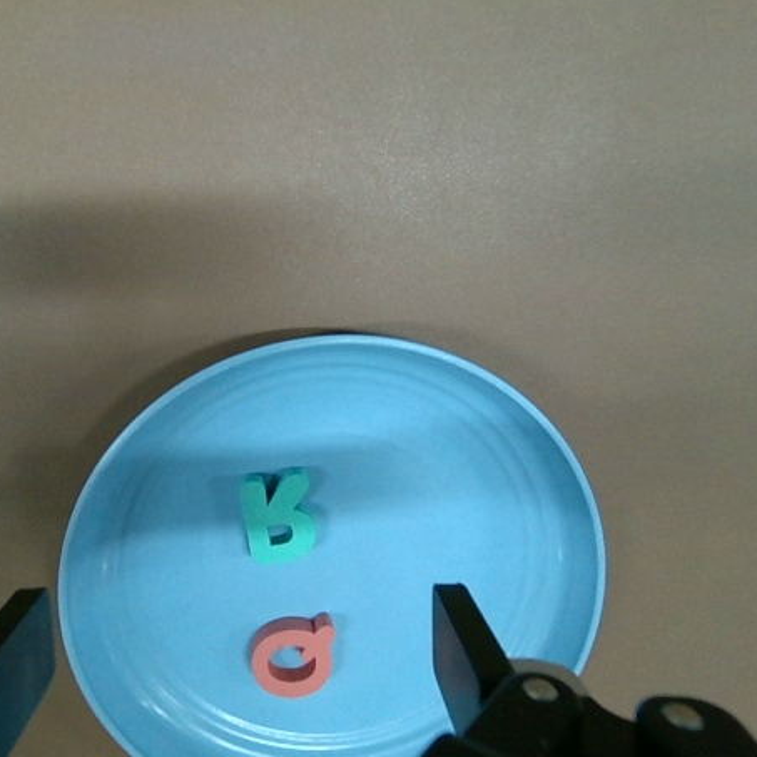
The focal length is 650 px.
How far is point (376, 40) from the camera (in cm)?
21.7
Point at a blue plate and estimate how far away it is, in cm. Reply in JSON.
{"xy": [447, 482], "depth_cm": 24.5}
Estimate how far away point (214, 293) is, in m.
0.23
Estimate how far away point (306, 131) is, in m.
0.22
